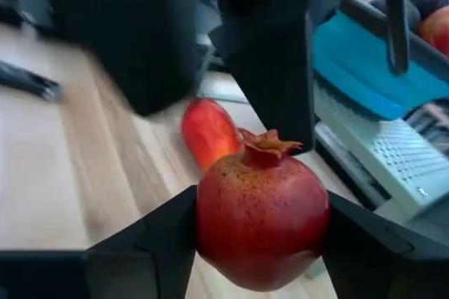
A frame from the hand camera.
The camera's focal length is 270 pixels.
**Edge to edge, how wide is the round red pomegranate-shaped toy fruit in cm? Digits only.**
4.4

**How far from the camera would you say the round red pomegranate-shaped toy fruit is in cm? Digits only.**
7.5

